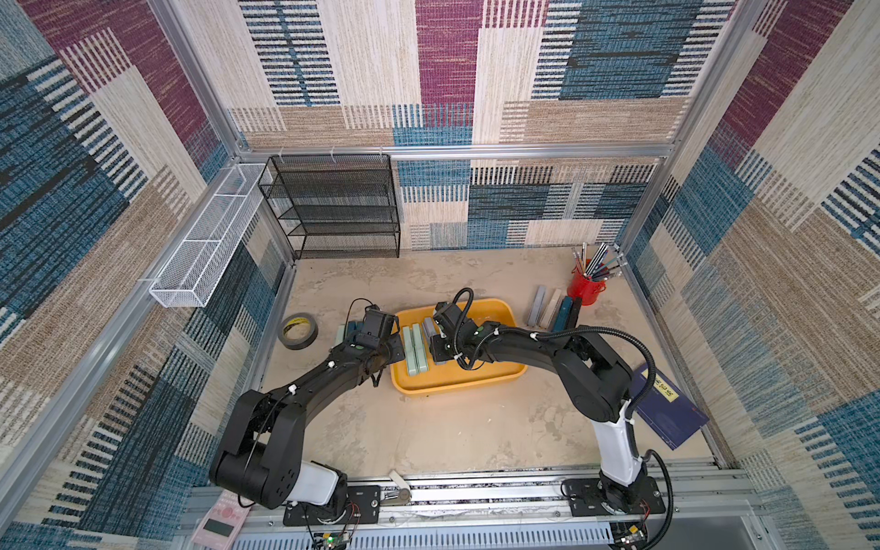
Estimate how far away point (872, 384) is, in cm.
54.3
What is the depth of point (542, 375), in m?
0.940
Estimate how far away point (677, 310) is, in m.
1.000
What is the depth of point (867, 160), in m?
0.536
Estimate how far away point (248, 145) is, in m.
0.941
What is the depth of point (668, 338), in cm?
104.0
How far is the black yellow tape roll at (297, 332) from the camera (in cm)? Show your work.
Endpoints: (277, 332), (317, 332)
Physical span ≈ 11.6 cm
Span in the image = 317 − 277 = 40 px
Focal length ≈ 350 px
Depth = focal length × physical span / span in the image = 350 × 11.6 / 40 = 101.5 cm
